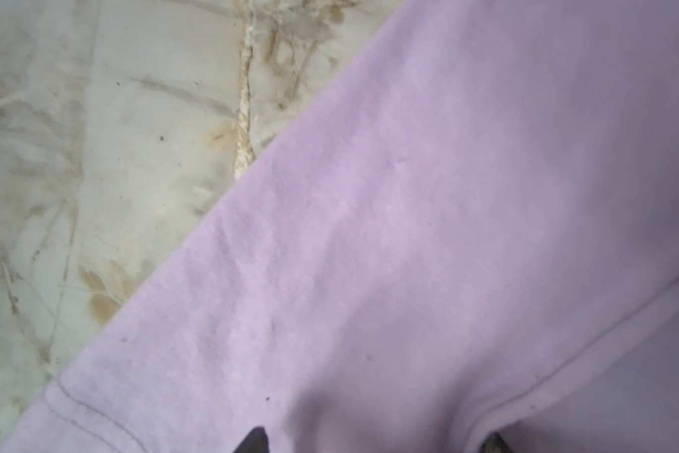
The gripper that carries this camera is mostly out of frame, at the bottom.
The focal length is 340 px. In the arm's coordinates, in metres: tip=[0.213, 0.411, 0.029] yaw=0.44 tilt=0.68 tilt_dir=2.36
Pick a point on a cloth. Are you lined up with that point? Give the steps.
Cloth: at (583, 119)
Spot straight below the gripper: (373, 437)
Gap right in the image ≈ 0.063 m
Gap up in the image ≈ 0.085 m
Image right, in the arm's axes = (cos(yaw), sin(yaw)) = (cos(0.44), sin(0.44)) = (0.905, 0.426)
Image up, in the arm's axes = (-sin(yaw), cos(yaw)) = (-0.426, 0.905)
Move = gap right × image right + gap up × image up = 0.063 × (0.905, 0.426) + 0.085 × (-0.426, 0.905) = (0.021, 0.104) m
Goal = tip + move = (0.213, 0.411) + (0.021, 0.104) = (0.234, 0.515) m
Distance to move = √(0.021² + 0.104²) = 0.106 m
Lined up (within 0.02 m)? 0.106 ≥ 0.02, so no
